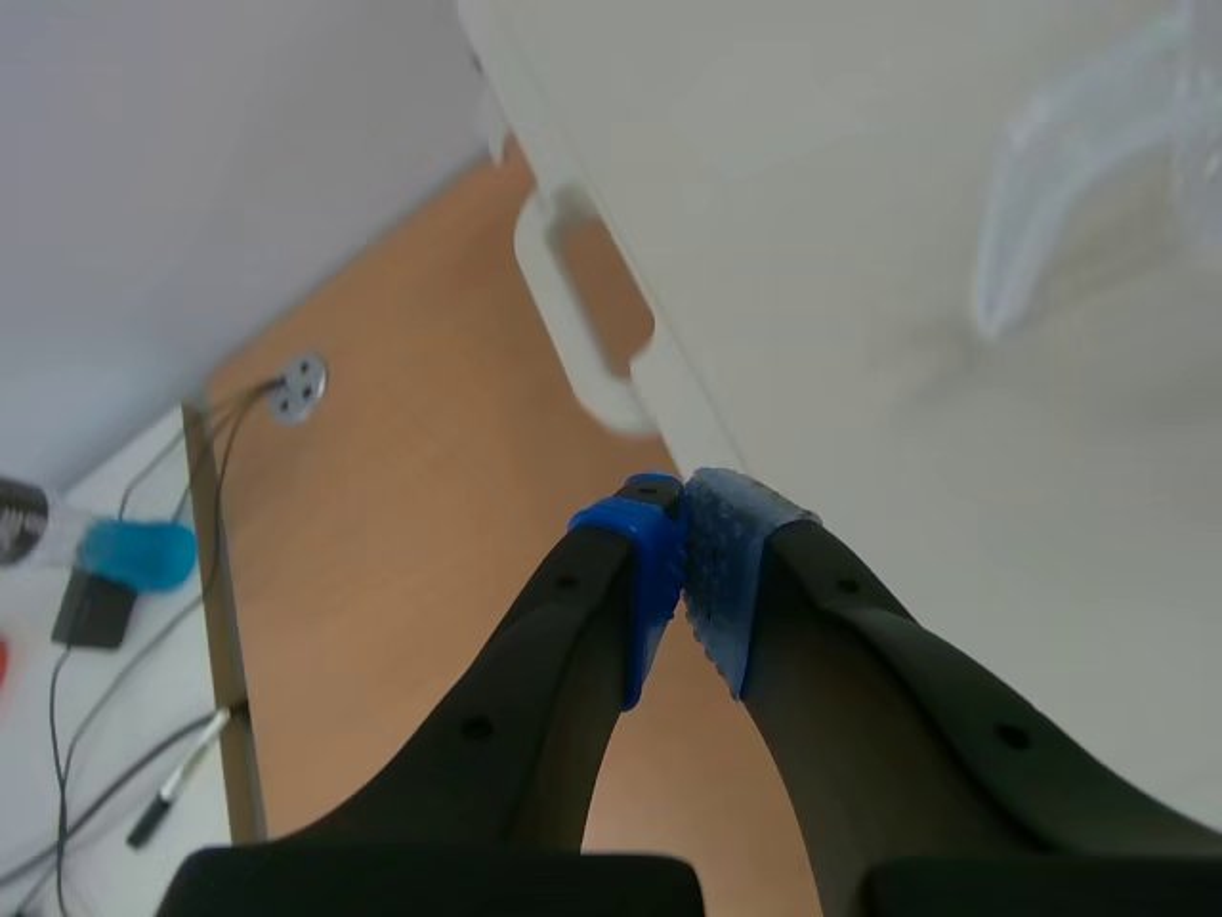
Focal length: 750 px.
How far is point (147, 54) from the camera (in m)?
0.535
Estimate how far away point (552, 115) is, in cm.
35.2
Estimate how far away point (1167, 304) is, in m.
0.216
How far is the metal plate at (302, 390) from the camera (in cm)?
71.1
